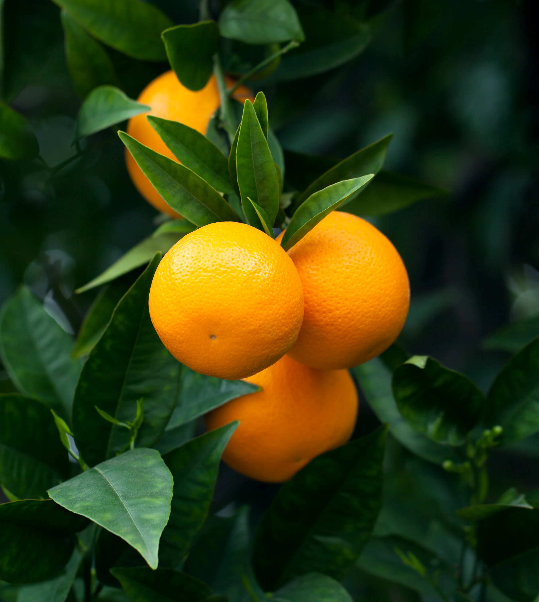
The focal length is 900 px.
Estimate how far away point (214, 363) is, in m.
0.389
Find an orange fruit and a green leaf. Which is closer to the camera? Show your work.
Orange fruit: at (227, 301), depth: about 38.1 cm
Green leaf: at (125, 378), depth: about 45.5 cm
Comparison: 38.1 < 45.5
Closer to the camera: orange fruit
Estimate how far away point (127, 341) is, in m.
0.448
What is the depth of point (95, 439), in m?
0.462
